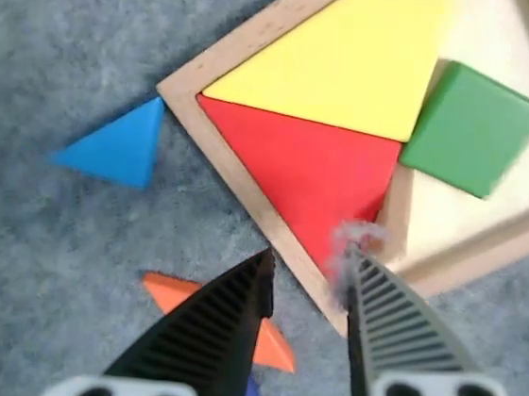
To end up at the red triangle seen at <323, 175>, should the orange triangle seen at <170, 291> be nudged left or right?
A: left
B: right
=> B
Someone wants to drag the square wooden tray seen at <522, 30> to the yellow triangle seen at <352, 68>. Do they drag it right or left in the picture?
A: left
B: right
=> A
Tell me if the orange triangle seen at <170, 291> is up or down from the square wooden tray seen at <522, 30> in this photo.
A: up
B: down
=> B
